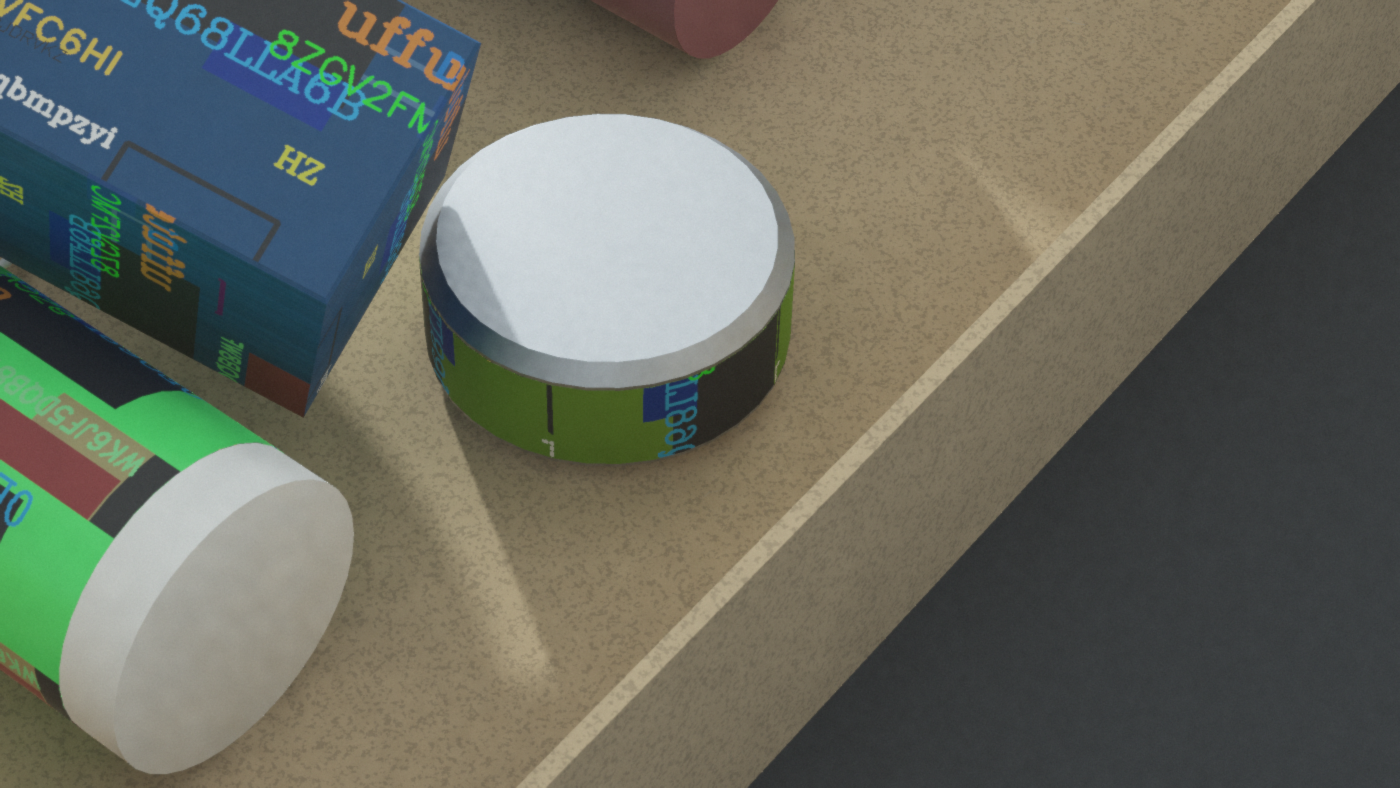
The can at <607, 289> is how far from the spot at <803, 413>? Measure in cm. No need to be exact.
6
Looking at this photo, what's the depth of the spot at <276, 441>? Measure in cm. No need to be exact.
69
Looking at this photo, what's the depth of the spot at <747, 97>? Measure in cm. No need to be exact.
76
